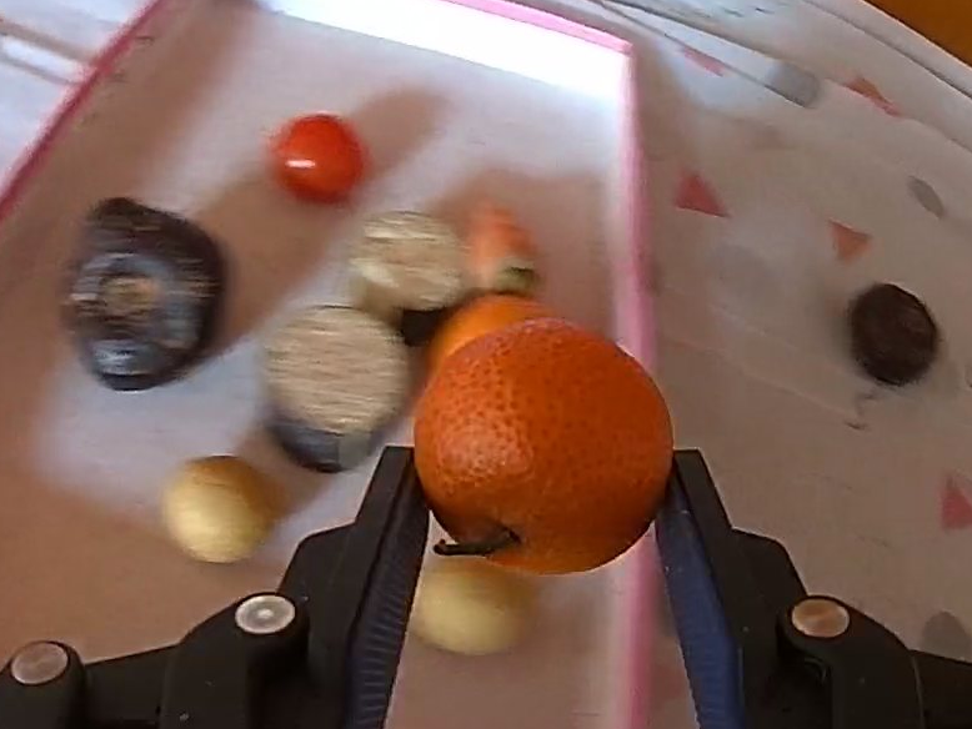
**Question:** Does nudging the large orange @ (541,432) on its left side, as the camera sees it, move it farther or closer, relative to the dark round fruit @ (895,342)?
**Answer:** closer

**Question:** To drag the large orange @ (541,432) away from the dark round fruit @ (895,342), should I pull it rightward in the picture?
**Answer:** no

